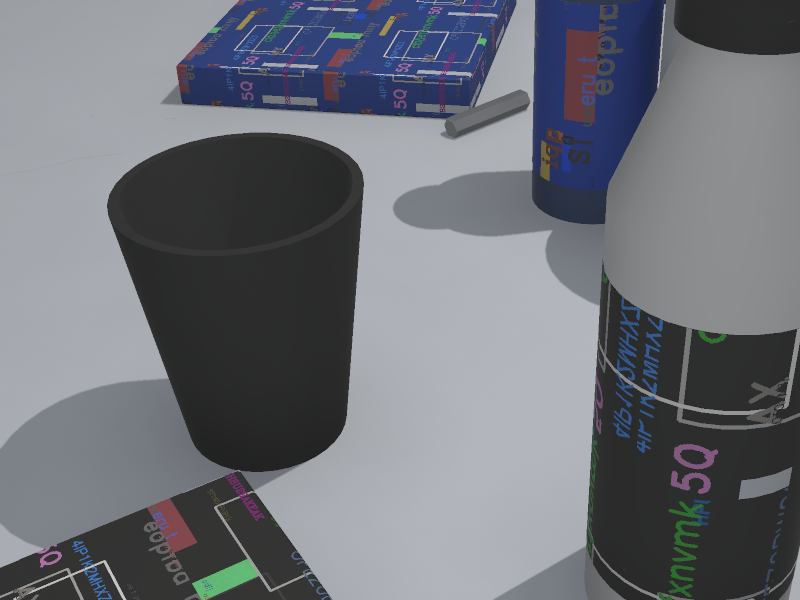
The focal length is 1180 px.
Say the depth of the cup at pixel x=254, y=305. I need it in millimeters. A rough figure will do.
Answer:
305
Say the depth of point x=788, y=406. I need it in millimeters. A rough figure will do.
Answer:
240
Say the depth of point x=329, y=579. I need it in millimeters. A rough figure will do.
Answer:
311
Say the depth of point x=519, y=390. I need it in millimeters. A rough figure will do.
Answer:
373
Say the depth of point x=329, y=16. I need it in millimeters. A rough figure will do.
Answer:
601
Say the depth of point x=421, y=70. I need it in millimeters. A rough figure will do.
Answer:
538
Which one is less deep in the scene, point x=274, y=324 or point x=637, y=58?
Answer:
point x=274, y=324
Give me the direct distance from the cup at pixel x=254, y=305 to point x=329, y=579. I need it in millimeters. A rough figure will do.
Answer:
75
